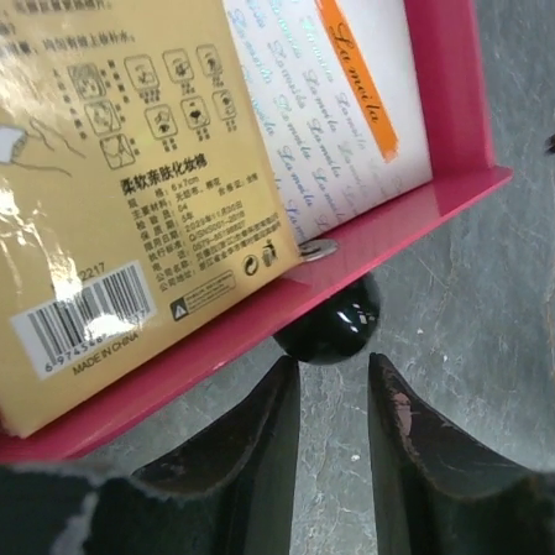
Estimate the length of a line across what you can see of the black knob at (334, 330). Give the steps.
Actual size ~ 2.7 cm
Edge pixels: (293, 358), (380, 301)
Size in the image = sqrt((380 - 293)**2 + (358 - 301)**2) = 104 px
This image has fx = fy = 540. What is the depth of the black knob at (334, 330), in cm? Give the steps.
Depth = focal length * actual size / size in the image = 540 * 2.7 / 104 = 14.0 cm
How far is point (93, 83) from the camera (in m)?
0.091
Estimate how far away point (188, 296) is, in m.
0.102
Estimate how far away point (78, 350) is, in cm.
8.9
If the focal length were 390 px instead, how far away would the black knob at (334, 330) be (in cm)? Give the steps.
Depth = focal length * actual size / size in the image = 390 * 2.7 / 104 = 10.1 cm
